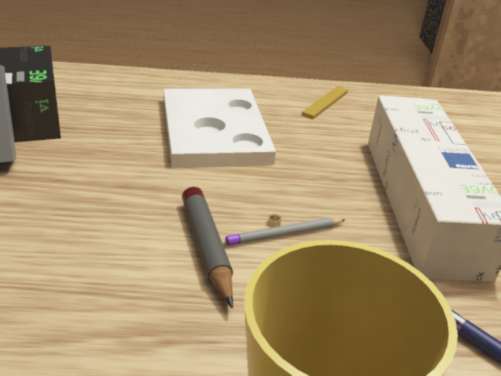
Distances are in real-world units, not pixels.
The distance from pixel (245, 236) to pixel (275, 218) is 4 cm.
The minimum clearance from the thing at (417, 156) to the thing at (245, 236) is 4 cm.
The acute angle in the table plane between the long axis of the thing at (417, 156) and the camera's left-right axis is 89°.
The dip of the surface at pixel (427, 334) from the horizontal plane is 83°.
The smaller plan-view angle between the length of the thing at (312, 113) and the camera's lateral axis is 57°.
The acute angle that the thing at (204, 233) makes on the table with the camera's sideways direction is 74°.
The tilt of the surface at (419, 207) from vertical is 0°.
